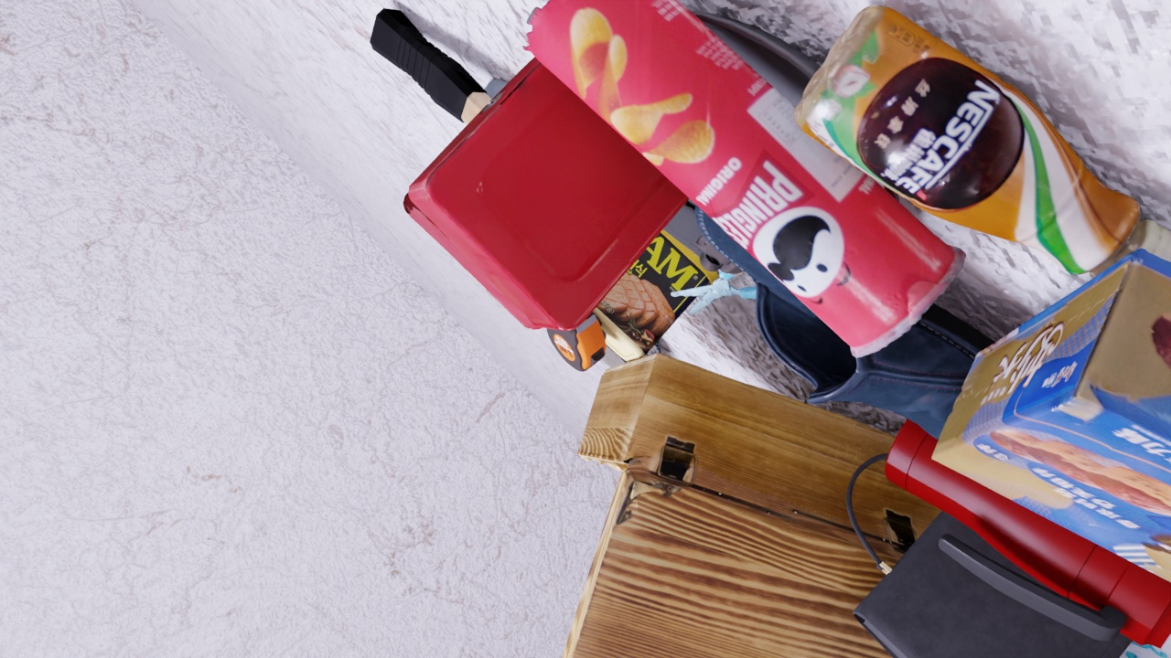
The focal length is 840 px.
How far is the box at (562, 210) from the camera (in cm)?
51.0
